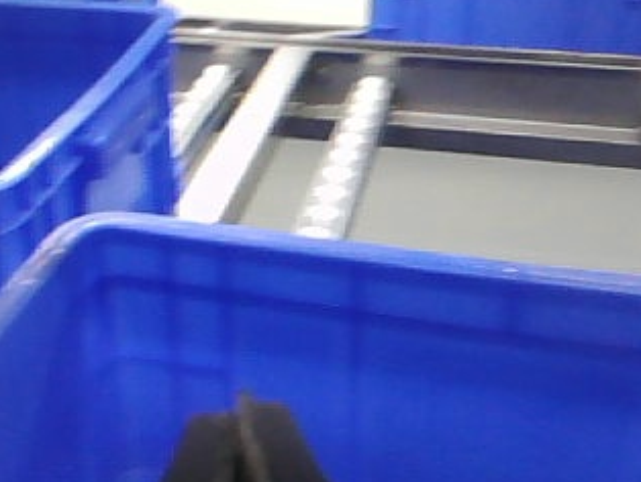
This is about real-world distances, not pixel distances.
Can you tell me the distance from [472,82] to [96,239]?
711 millimetres

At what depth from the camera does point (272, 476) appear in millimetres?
96

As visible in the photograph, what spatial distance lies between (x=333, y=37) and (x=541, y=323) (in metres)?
0.770

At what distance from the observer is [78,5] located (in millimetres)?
787

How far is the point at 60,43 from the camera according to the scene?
79.9 cm

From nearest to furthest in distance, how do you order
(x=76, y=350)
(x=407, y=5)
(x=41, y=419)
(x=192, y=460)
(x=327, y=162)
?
(x=192, y=460) < (x=41, y=419) < (x=76, y=350) < (x=327, y=162) < (x=407, y=5)

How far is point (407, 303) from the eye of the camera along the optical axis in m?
0.470

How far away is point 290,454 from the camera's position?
0.336 ft

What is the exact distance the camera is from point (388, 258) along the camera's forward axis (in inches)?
18.27

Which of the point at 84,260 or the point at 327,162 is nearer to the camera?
the point at 84,260

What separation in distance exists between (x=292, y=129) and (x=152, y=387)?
600 millimetres

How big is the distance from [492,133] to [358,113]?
0.510 ft

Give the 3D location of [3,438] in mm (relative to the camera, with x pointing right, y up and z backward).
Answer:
(-133, -83, -415)

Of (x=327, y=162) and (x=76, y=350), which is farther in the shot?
(x=327, y=162)

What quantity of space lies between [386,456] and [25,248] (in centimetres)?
22.7

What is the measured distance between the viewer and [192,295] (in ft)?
1.618

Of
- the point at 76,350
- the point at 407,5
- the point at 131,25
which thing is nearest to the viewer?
the point at 76,350

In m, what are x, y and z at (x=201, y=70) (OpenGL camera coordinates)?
(-0.137, 0.196, -1.143)

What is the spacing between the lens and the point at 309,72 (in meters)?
1.132

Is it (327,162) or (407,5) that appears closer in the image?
(327,162)

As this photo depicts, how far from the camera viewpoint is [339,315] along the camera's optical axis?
0.481m

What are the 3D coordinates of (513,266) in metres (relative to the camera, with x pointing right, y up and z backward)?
(0.085, -0.011, -0.460)

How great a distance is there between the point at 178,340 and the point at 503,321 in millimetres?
161
